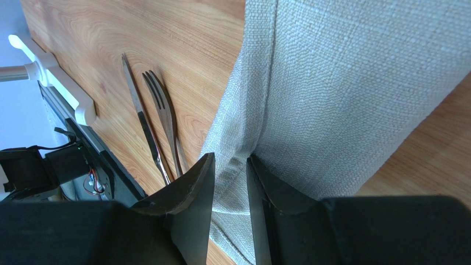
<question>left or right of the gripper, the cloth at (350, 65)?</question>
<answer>right</answer>
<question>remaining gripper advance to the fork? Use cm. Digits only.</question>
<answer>6.5</answer>
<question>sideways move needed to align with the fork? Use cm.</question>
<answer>5.8 left</answer>
